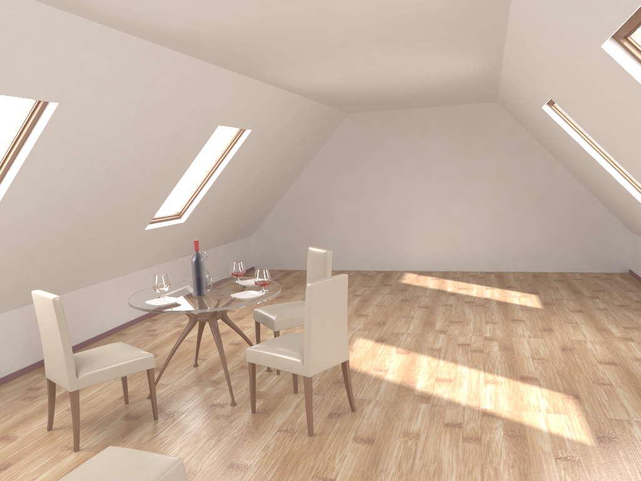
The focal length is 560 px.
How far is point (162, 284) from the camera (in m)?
4.248
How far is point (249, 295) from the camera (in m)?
4.188
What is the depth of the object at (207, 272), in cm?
444.5
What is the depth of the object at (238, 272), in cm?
480.0
